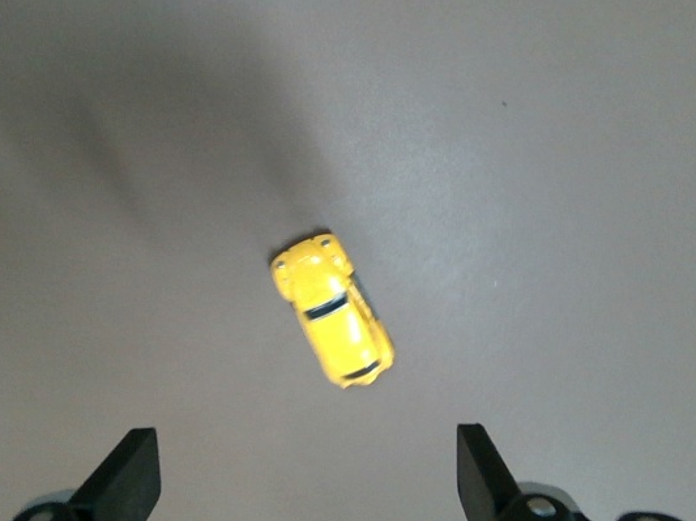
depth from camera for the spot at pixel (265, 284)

31.6 cm

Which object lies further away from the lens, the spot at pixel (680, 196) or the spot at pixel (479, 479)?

The spot at pixel (680, 196)

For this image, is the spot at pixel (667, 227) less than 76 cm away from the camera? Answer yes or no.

Yes

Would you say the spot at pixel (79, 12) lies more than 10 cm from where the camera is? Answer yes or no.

Yes

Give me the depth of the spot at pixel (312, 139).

29.3 cm

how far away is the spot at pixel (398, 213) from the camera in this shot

31.1 cm

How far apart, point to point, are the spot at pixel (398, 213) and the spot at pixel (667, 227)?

17.9 cm

